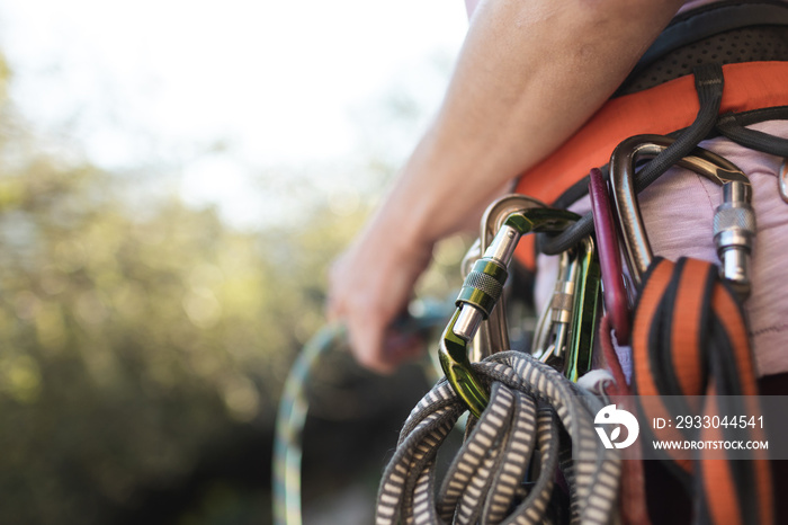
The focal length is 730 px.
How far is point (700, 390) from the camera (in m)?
0.31
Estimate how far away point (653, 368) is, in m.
0.32
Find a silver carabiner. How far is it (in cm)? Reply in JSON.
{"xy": [724, 217], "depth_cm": 35.3}
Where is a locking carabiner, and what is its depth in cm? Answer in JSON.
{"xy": [487, 297], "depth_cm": 37.4}
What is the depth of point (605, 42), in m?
0.38
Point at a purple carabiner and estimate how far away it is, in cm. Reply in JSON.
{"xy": [609, 256], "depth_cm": 35.8}
